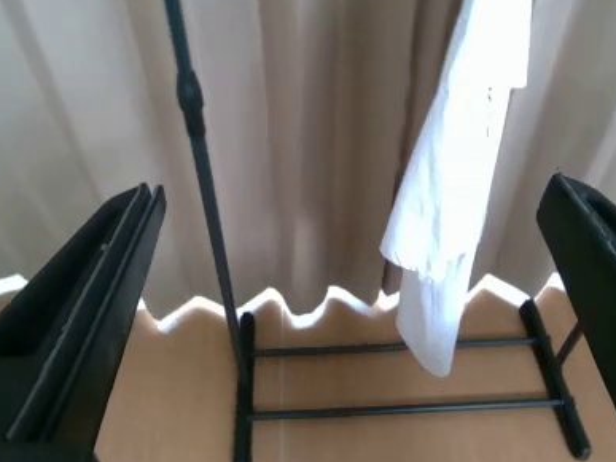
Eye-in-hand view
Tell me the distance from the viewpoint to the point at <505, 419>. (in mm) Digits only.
1215

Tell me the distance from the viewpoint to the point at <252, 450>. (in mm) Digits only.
1191

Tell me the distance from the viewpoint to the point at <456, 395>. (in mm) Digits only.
1255

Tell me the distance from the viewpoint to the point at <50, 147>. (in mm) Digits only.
1045

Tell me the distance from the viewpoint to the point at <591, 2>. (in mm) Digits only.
791

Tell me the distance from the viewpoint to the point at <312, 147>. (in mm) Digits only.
1035

